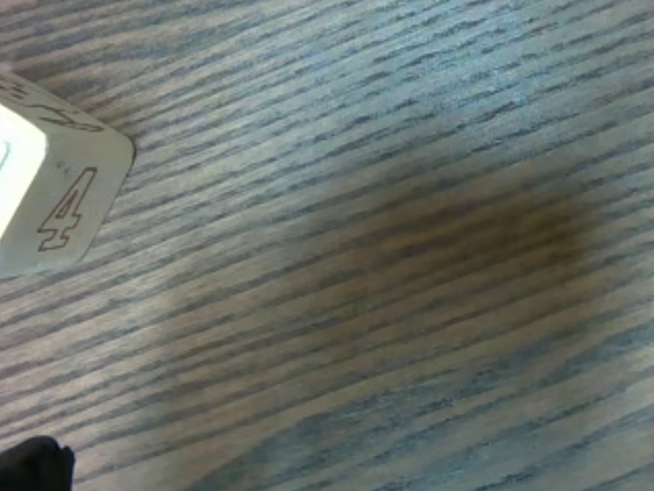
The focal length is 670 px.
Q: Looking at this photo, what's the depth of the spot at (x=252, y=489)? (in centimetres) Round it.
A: 15
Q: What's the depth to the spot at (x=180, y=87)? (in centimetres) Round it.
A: 14
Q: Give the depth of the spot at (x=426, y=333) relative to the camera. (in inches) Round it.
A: 5
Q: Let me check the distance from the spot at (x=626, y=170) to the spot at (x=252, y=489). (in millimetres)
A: 102
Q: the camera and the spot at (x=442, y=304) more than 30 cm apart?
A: no
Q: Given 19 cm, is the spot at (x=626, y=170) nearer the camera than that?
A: yes
